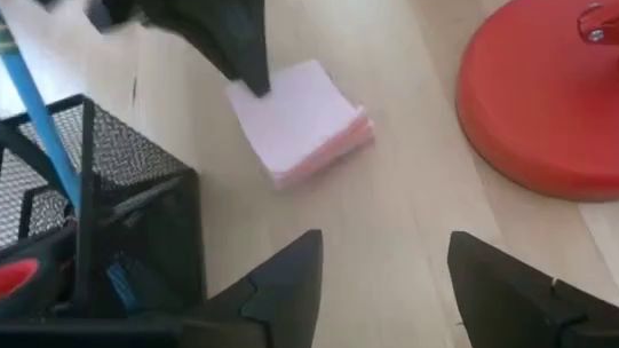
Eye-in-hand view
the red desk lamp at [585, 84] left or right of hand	Right.
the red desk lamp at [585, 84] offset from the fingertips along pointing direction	0.125 m.
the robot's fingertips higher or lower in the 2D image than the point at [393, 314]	Higher.
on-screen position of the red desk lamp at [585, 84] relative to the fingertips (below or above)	Above.
